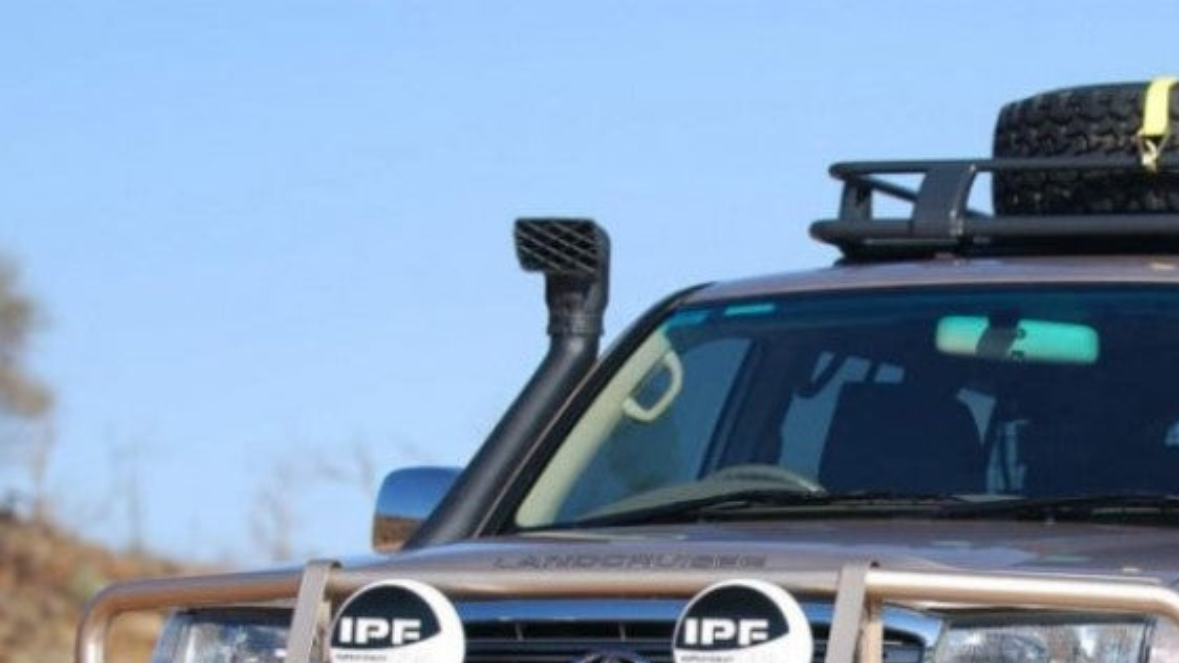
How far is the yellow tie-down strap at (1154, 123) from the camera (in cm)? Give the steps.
Endpoints: (1163, 76), (1147, 169)
Real size ≈ 20.8 cm
Size in the image = √((1163 - 1147)² + (169 - 76)²) = 94 px
Focal length ≈ 5790 px
Depth = focal length · real size / size in the image = 5790 · 20.8 / 94 = 1281.2 cm
